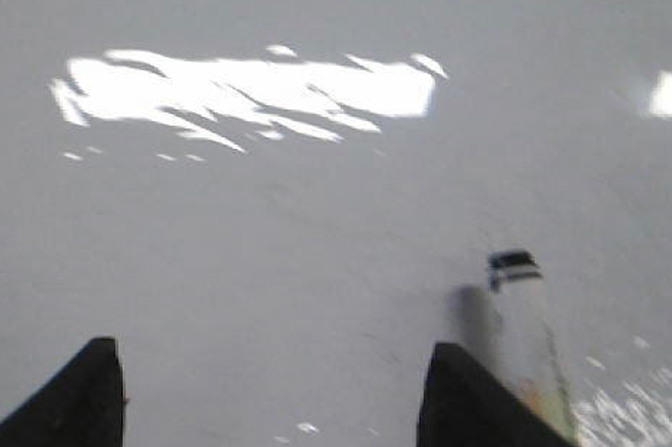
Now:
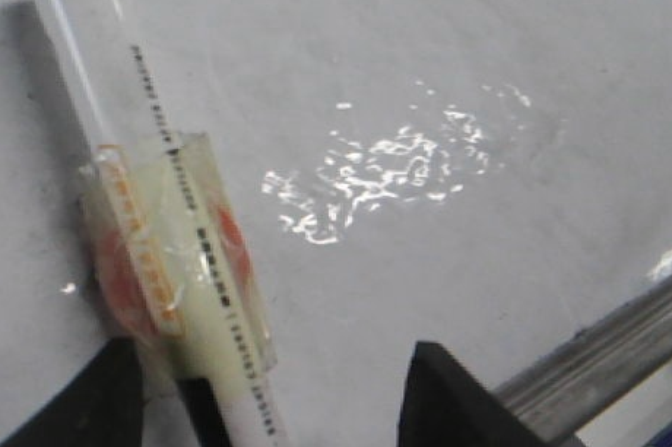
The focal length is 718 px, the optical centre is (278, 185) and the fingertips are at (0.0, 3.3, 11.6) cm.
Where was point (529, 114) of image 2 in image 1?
out of view
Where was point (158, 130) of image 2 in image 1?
[554, 375]
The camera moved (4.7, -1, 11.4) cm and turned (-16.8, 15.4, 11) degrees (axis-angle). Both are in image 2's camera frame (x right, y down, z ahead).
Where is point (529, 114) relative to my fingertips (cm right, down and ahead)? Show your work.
In image 1: out of view, so can't triangulate
Depth by eye ~ 21.3 cm
Right of the camera = (x - centre x) * depth / focal length = (529 - 278) * 21.3 / 718 = 7.4 cm
Down from the camera = (y - centre y) * depth / focal length = (114 - 185) * 21.3 / 718 = -2.1 cm
Offset = (right, down, depth) - fingertips = (7.4, -2.1, 21.3) - (0.0, 3.3, 11.6) = (7.4, -5.4, 9.7) cm
If I closed now, would that point be between the fingertips? no
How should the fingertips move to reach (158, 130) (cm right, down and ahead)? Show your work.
In image 1: (554, 375)
Lens distortion: small
Without the rotation = (554, 375) rotated by (16.8, -15.4, -11) degrees = (353, 122)
Disparity in x = 353 - 158 = 195 px
Pixels from centre = 353 - 278 = 75 px
Depth = (focal length * move right - pixels from centre * move ahead) / disparity = (718 * 4.7 - 75 * 11.4) / 195 = (3374.6 - 855) / 195 = 2519.6 / 195 = 12.9 cm
Right of the camera = (x - centre x) * depth / focal length = (158 - 278) * 12.9 / 718 = -2.2 cm
Down from the camera = (y - centre y) * depth / focal length = (130 - 185) * 12.9 / 718 = -1.0 cm
Offset = (right, down, depth) - fingertips = (-2.2, -1.0, 12.9) - (0.0, 3.3, 11.6) = (-2.2, -4.3, 1.3) cm
If I closed now, would that point be between the fingertips? no
